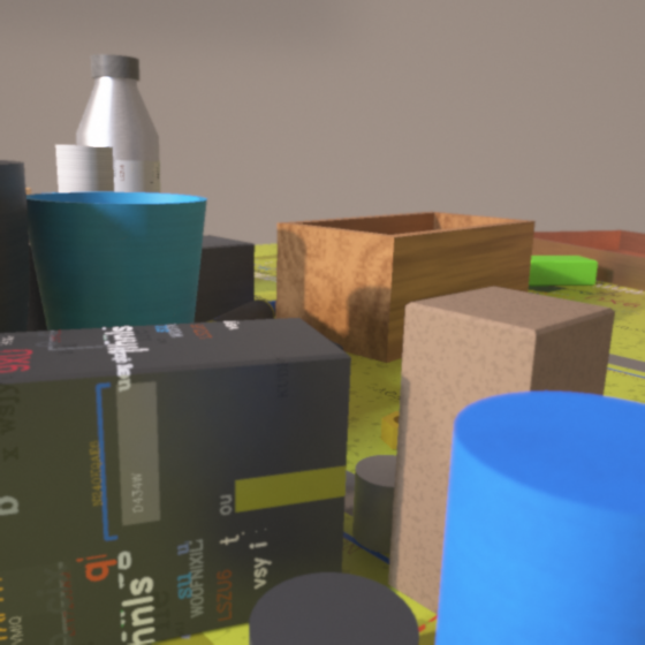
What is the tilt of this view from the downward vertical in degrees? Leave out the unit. 76
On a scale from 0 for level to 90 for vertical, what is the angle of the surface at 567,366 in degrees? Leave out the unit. 90
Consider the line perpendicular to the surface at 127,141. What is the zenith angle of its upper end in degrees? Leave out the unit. 89
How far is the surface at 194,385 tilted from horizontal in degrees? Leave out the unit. 90
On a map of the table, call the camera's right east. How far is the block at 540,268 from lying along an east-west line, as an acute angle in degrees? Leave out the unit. 10
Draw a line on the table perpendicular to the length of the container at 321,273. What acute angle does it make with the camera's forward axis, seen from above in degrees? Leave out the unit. 48
